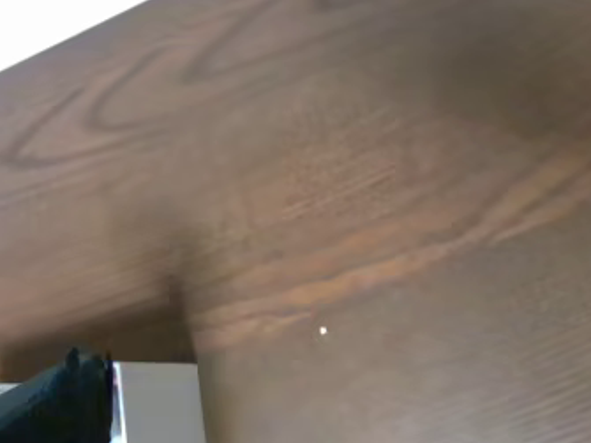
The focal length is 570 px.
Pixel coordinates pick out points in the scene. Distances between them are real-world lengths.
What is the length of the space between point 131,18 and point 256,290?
0.307 metres

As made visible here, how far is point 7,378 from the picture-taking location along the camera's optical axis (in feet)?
1.711

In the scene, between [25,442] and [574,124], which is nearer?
[25,442]

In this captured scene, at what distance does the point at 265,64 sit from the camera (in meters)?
0.507

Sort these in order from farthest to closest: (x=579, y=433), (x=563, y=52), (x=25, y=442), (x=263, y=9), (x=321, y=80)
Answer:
(x=263, y=9) → (x=321, y=80) → (x=563, y=52) → (x=579, y=433) → (x=25, y=442)

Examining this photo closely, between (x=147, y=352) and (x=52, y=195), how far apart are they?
0.181m

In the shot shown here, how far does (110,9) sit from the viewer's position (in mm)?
586

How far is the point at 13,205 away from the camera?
57.0 centimetres

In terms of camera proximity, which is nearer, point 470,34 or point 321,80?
point 470,34

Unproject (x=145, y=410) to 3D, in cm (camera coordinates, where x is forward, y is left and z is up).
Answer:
(38.8, 9.2, -11.9)

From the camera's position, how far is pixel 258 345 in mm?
444

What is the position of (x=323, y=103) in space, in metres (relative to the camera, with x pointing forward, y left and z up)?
(0.475, -0.025, 0.098)

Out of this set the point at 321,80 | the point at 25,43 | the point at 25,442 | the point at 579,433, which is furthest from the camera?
the point at 25,43

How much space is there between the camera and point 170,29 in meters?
0.558

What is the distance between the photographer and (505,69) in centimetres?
42.2

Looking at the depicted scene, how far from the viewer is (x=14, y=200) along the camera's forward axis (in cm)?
57.1

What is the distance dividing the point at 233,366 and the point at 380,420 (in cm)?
11.9

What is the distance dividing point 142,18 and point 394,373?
411 mm

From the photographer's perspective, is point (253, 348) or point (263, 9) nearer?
point (253, 348)

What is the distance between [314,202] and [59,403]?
0.370 meters

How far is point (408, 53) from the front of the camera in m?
0.457

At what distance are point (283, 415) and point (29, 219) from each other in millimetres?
300

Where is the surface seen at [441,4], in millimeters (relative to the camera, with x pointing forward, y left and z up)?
(457, -122, 181)
